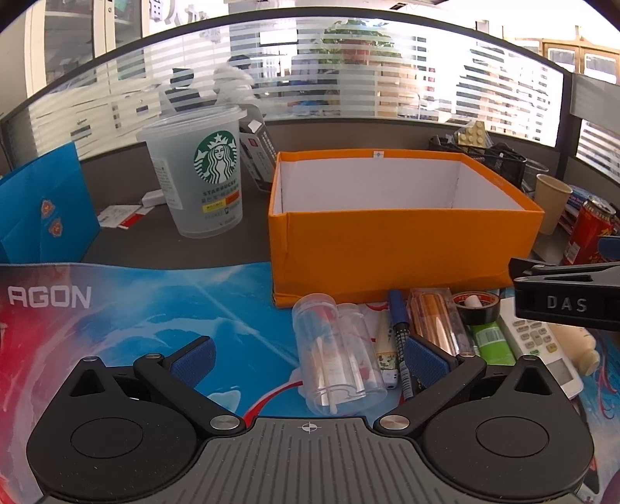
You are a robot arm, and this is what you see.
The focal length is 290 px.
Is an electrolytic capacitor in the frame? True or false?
False
The green logo located at (201, 175) from point (254, 410), distance, in m?
0.288
Based on this photo, what's the distance between point (305, 404) and the big orange cardboard box located at (403, 248), in m?
0.156
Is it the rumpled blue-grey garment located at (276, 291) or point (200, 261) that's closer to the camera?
Not found
